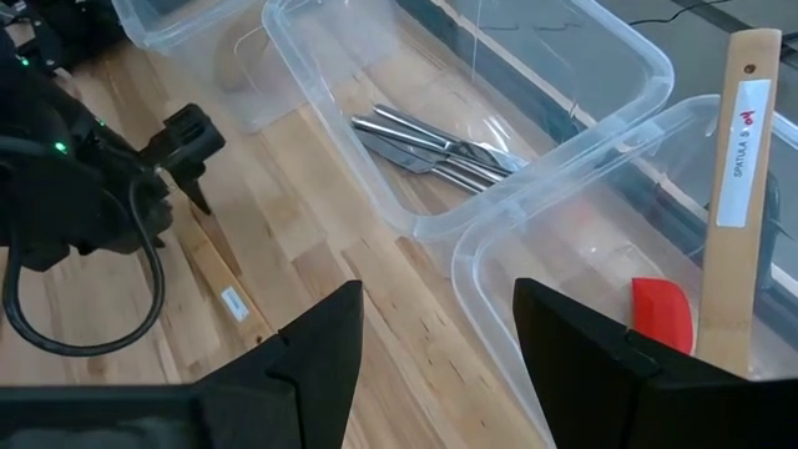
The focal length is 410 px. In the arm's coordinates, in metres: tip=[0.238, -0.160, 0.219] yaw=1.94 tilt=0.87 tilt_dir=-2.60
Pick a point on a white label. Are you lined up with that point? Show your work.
White label: at (747, 152)
Going straight down, the gripper lands at: (476, 390)
Error right in the image: about 0.146 m
Error up in the image: about 0.092 m
Image right, in the arm's axes = (cos(yaw), sin(yaw)) = (cos(1.94), sin(1.94)) = (-0.361, 0.933)
Image up, in the arm's axes = (-sin(yaw), cos(yaw)) = (-0.933, -0.361)
Move = error right * image right + error up * image up = 0.146 * (-0.361, 0.933) + 0.092 * (-0.933, -0.361) = (-0.139, 0.103) m
Goal = tip + move = (0.238, -0.160) + (-0.139, 0.103) = (0.099, -0.057) m
Distance to move = sqrt((-0.139)^2 + 0.103^2) = 0.173 m
Lined up (within 0.02 m)? 0.173 >= 0.02, so no
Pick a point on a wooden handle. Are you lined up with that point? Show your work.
Wooden handle: at (738, 213)
Going straight down, the gripper lands at: (476, 390)
Error right in the image: about 0.142 m
Error up in the image: about 0.067 m
Image right, in the arm's axes = (cos(yaw), sin(yaw)) = (cos(1.94), sin(1.94)) = (-0.361, 0.933)
Image up, in the arm's axes = (-sin(yaw), cos(yaw)) = (-0.933, -0.361)
Move = error right * image right + error up * image up = 0.142 * (-0.361, 0.933) + 0.067 * (-0.933, -0.361) = (-0.114, 0.108) m
Goal = tip + move = (0.238, -0.160) + (-0.114, 0.108) = (0.124, -0.052) m
Distance to move = sqrt((-0.114)^2 + 0.108^2) = 0.157 m
Lined up (within 0.02 m)? 0.157 >= 0.02, so no
